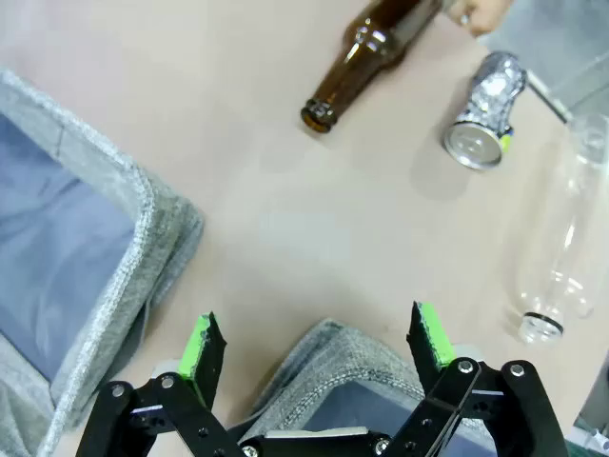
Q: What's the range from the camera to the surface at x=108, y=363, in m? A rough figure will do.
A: Roughly 0.19 metres.
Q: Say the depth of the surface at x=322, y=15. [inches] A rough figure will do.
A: Somewhere near 11 inches.
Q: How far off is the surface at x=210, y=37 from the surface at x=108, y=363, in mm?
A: Roughly 269 millimetres.
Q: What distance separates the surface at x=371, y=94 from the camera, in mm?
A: 275 millimetres, roughly.
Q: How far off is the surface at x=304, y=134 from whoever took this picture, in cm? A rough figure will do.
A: About 26 centimetres from the camera.
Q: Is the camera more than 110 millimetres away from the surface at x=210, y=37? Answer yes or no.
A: yes
